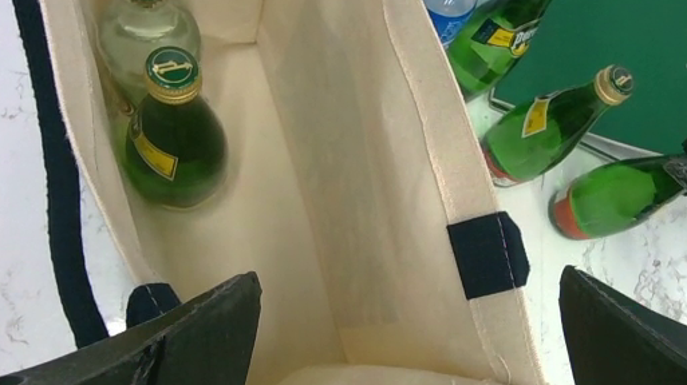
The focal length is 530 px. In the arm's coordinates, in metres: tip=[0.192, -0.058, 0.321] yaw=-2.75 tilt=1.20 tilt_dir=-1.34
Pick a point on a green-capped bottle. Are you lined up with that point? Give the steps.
Green-capped bottle: at (174, 138)
Going straight down, the gripper lands at: (268, 343)
Error right in the picture ≈ -0.080 m
Error up in the picture ≈ 0.111 m
Picture right, in the arm's axes = (cos(yaw), sin(yaw)) = (cos(-2.75), sin(-2.75)) = (-0.924, -0.382)
Picture up, in the arm's axes = (-sin(yaw), cos(yaw)) = (0.382, -0.924)
Move = error right × picture right + error up × picture up = -0.080 × (-0.924, -0.382) + 0.111 × (0.382, -0.924) = (0.116, -0.072) m
Goal = tip + move = (0.192, -0.058) + (0.116, -0.072) = (0.308, -0.130) m
Distance to move = √(0.116² + (-0.072)²) = 0.137 m
Lined up (within 0.02 m)? 0.137 ≥ 0.02, so no
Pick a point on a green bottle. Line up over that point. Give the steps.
Green bottle: at (493, 40)
Going straight down, the gripper lands at: (268, 343)
Error right in the picture ≈ 0.160 m
Error up in the picture ≈ 0.256 m
Picture right, in the arm's axes = (cos(yaw), sin(yaw)) = (cos(-2.75), sin(-2.75)) = (-0.924, -0.382)
Picture up, in the arm's axes = (-sin(yaw), cos(yaw)) = (0.382, -0.924)
Move = error right × picture right + error up × picture up = 0.160 × (-0.924, -0.382) + 0.256 × (0.382, -0.924) = (-0.050, -0.298) m
Goal = tip + move = (0.192, -0.058) + (-0.050, -0.298) = (0.142, -0.356) m
Distance to move = √((-0.050)² + (-0.298)²) = 0.302 m
Lined up before moving (within 0.02 m)? 0.302 ≥ 0.02, so no
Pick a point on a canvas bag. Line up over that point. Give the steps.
Canvas bag: at (344, 114)
Going straight down, the gripper lands at: (268, 343)
Error right in the picture ≈ 0.024 m
Error up in the picture ≈ 0.146 m
Picture right, in the arm's axes = (cos(yaw), sin(yaw)) = (cos(-2.75), sin(-2.75)) = (-0.924, -0.382)
Picture up, in the arm's axes = (-sin(yaw), cos(yaw)) = (0.382, -0.924)
Move = error right × picture right + error up × picture up = 0.024 × (-0.924, -0.382) + 0.146 × (0.382, -0.924) = (0.034, -0.144) m
Goal = tip + move = (0.192, -0.058) + (0.034, -0.144) = (0.226, -0.202) m
Distance to move = √(0.034² + (-0.144)²) = 0.148 m
Lined up before moving (within 0.02 m)? 0.148 ≥ 0.02, so no
